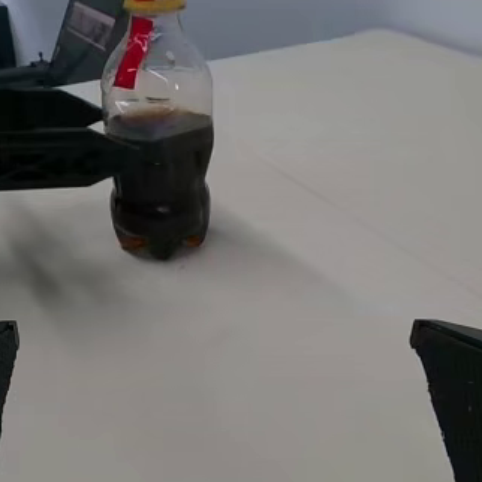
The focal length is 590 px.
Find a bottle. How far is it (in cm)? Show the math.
Pixel: (157, 81)
Opposite edges: (104, 111), (212, 108)
Size in the image = sqrt((212 - 104)^2 + (111 - 108)^2) = 108 px
Actual size: about 6.0 cm
Distance from the camera = focal length * actual size / size in the image = 590 * 6.0 / 108 = 32.8 cm
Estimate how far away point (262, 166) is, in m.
0.476
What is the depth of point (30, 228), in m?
0.406
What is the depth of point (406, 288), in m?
0.336
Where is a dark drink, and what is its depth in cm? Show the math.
Pixel: (160, 196)
Opposite edges: (116, 184), (205, 184)
Size in the image = 205 - 116 = 89 px
Actual size: about 5.2 cm
Distance from the camera = focal length * actual size / size in the image = 590 * 5.2 / 89 = 34.5 cm
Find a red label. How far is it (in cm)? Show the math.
Pixel: (141, 27)
Opposite edges: (124, 89), (144, 18)
Size in the image = sqrt((144 - 124)^2 + (89 - 18)^2) = 74 px
Actual size: about 3.6 cm
Distance from the camera = focal length * actual size / size in the image = 590 * 3.6 / 74 = 28.7 cm
